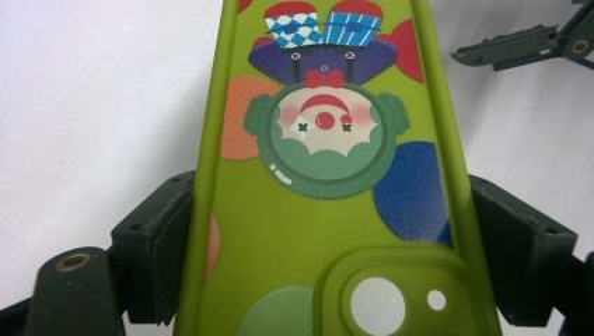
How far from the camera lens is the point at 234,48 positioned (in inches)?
3.72

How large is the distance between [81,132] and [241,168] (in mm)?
158

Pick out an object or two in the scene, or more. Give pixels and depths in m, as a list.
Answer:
- case (329, 203): 0.075 m

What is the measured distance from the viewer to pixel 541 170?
18.4cm

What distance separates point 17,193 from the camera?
0.17 m

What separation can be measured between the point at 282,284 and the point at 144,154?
0.14 m

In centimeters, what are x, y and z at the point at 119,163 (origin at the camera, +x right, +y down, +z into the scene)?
(-10.4, -0.3, 17.8)

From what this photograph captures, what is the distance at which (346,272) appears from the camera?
0.07 meters

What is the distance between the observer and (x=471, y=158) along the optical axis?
18.5 cm

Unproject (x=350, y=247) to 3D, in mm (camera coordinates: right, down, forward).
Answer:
(13, 18, 71)

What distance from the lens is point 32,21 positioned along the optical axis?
0.684ft

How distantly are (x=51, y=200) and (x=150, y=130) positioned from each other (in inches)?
2.61

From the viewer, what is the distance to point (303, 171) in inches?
3.08

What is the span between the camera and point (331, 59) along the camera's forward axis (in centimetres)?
9.1

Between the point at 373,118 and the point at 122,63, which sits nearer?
the point at 373,118

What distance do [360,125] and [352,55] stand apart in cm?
2.4

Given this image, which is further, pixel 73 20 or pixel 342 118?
pixel 73 20

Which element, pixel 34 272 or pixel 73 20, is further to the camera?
pixel 73 20
